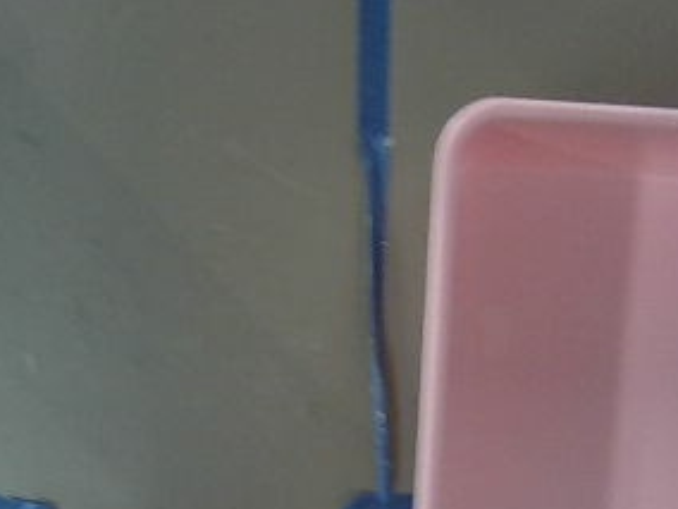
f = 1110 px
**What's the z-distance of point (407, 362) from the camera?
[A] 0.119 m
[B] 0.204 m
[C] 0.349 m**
[C] 0.349 m

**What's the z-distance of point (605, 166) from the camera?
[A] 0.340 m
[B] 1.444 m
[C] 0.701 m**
[A] 0.340 m

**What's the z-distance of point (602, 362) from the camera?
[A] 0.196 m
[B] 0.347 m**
[B] 0.347 m

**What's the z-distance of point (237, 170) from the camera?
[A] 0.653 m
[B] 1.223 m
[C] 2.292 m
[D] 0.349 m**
[D] 0.349 m

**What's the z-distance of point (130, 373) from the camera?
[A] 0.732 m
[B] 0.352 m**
[B] 0.352 m

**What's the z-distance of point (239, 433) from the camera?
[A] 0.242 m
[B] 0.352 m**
[B] 0.352 m

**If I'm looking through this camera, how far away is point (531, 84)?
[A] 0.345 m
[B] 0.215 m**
[A] 0.345 m

